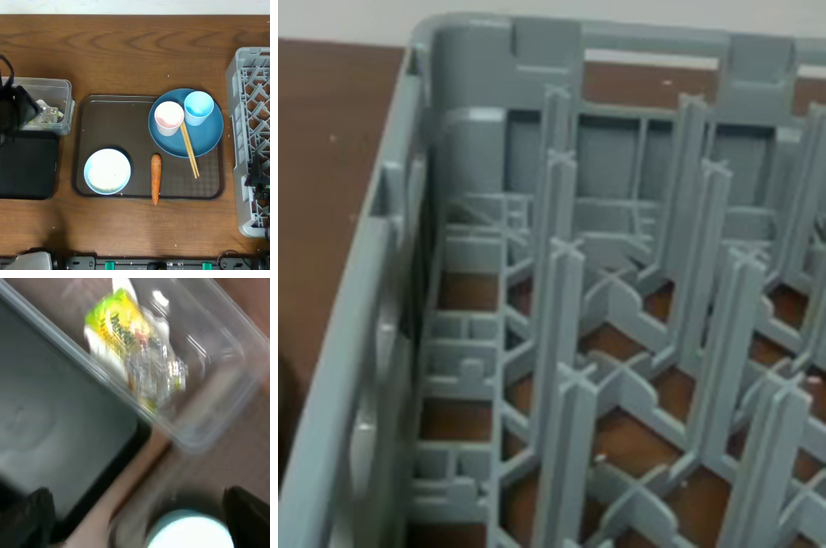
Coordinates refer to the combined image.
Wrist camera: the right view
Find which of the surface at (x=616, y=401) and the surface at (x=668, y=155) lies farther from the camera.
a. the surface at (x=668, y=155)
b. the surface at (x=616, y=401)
a.
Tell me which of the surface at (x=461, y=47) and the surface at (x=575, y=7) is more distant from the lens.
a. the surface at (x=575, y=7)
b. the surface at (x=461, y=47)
a.
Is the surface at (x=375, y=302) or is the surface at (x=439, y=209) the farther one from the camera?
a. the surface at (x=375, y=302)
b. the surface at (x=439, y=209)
b.
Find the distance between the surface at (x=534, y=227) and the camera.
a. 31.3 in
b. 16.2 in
b.
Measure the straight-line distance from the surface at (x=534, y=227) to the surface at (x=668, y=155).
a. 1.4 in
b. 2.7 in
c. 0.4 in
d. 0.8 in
b.
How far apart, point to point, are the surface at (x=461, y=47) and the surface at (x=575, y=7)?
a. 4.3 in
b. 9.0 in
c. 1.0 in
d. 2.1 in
b.
